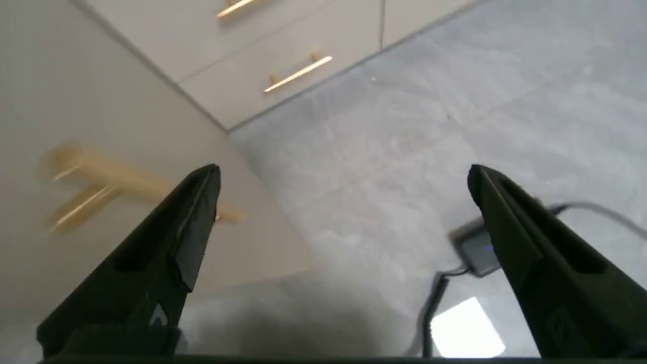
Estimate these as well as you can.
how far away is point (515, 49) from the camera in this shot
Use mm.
813 mm from the camera.
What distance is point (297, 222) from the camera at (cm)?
Its depth is about 78.0 cm.
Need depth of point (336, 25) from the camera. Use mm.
It's 627 mm away.
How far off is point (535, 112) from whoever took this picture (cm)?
76.1 cm, roughly.
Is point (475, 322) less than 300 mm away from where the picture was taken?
No.
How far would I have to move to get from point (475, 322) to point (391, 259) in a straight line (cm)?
Just about 20.3 cm.
